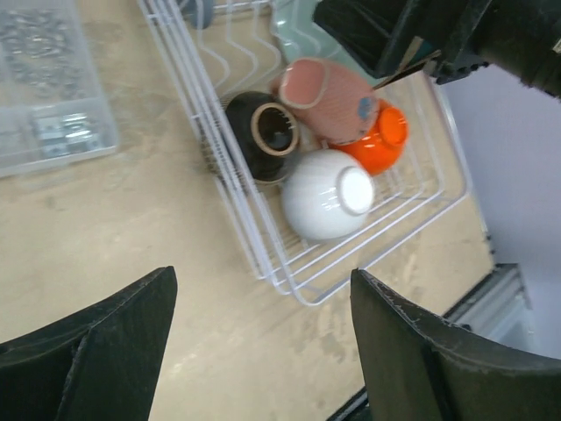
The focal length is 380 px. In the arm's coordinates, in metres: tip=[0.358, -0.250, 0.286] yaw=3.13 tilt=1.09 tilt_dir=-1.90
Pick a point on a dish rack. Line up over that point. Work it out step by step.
Dish rack: at (223, 59)
Going straight down, the gripper lands at: (133, 273)
Error right in the image ≈ 0.083 m
Error up in the image ≈ 0.254 m
Image right, in the arm's axes = (cos(yaw), sin(yaw)) = (cos(3.13), sin(3.13)) = (-1.000, 0.012)
Image up, in the arm's axes = (-sin(yaw), cos(yaw)) = (-0.012, -1.000)
Move = error right · image right + error up · image up = 0.083 · (-1.000, 0.012) + 0.254 · (-0.012, -1.000) = (-0.086, -0.253) m
Target = tip + move = (0.358, -0.250) + (-0.086, -0.253) = (0.272, -0.503) m
Distance to move = √((-0.086)² + (-0.253)²) = 0.267 m
Lined up to begin with (within 0.02 m)? 0.267 ≥ 0.02, so no
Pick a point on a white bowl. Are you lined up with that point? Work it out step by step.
White bowl: at (329, 186)
Going straight down, the gripper lands at: (133, 273)
Error right in the image ≈ 0.183 m
Error up in the image ≈ 0.095 m
Image right, in the arm's axes = (cos(yaw), sin(yaw)) = (cos(3.13), sin(3.13)) = (-1.000, 0.012)
Image up, in the arm's axes = (-sin(yaw), cos(yaw)) = (-0.012, -1.000)
Move = error right · image right + error up · image up = 0.183 · (-1.000, 0.012) + 0.095 · (-0.012, -1.000) = (-0.184, -0.093) m
Target = tip + move = (0.358, -0.250) + (-0.184, -0.093) = (0.174, -0.343) m
Distance to move = √((-0.184)² + (-0.093)²) = 0.206 m
Lined up (within 0.02 m)? 0.206 ≥ 0.02, so no
